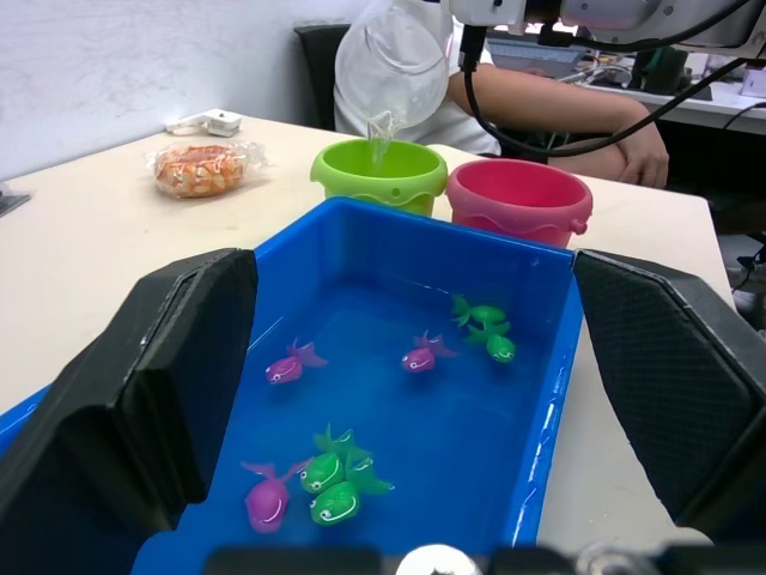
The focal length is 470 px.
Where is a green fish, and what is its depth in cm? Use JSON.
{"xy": [485, 314], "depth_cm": 32.4}
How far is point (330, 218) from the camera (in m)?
0.344
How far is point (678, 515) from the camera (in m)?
0.066
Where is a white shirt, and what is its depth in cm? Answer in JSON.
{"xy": [450, 126], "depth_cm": 97.4}
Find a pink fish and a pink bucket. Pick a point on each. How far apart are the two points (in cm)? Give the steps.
Pink fish: at (285, 370), depth ≈ 28.8 cm
Pink bucket: at (533, 215), depth ≈ 33.3 cm
Difference in the image plane ≈ 19.6 cm
Depth difference = 33.3 - 28.8 = 4.5 cm
Total distance = √(difference in the image plane² + depth difference²) = √(19.6² + 4.5²) = 20.1 cm
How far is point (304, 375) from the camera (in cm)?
29.5
